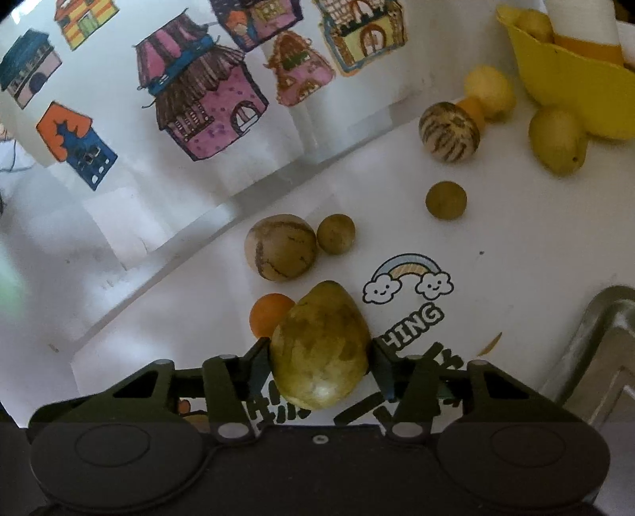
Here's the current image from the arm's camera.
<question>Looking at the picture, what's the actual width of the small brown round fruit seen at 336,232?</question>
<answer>Looks like 2.7 cm.</answer>
